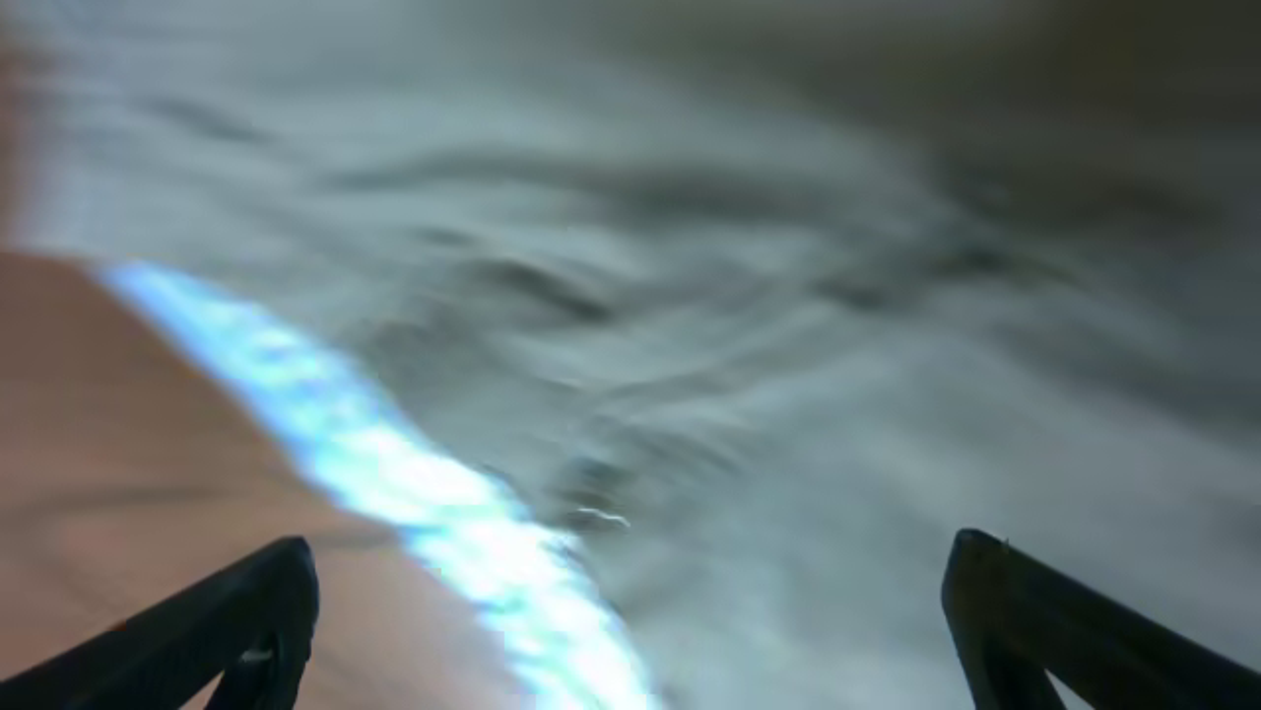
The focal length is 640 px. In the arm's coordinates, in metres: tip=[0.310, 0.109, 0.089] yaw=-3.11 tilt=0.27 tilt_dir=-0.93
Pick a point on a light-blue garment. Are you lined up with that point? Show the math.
Light-blue garment: at (361, 452)
Where the gripper would land: (680, 398)
Gap right in the image ~ -0.110 m
Gap up in the image ~ -0.027 m
Image right, in the arm's axes = (cos(yaw), sin(yaw)) = (cos(-3.11), sin(-3.11)) = (-1.000, -0.032)
Image up, in the arm's axes = (-sin(yaw), cos(yaw)) = (0.032, -1.000)
Move = gap right * image right + gap up * image up = -0.110 * (-1.000, -0.032) + (-0.027) * (0.032, -1.000) = (0.109, 0.031) m
Goal = tip + move = (0.310, 0.109) + (0.109, 0.031) = (0.419, 0.140) m
Length of the move = sqrt(0.109**2 + 0.031**2) = 0.113 m
Lined up (within 0.02 m)? 0.113 >= 0.02, so no
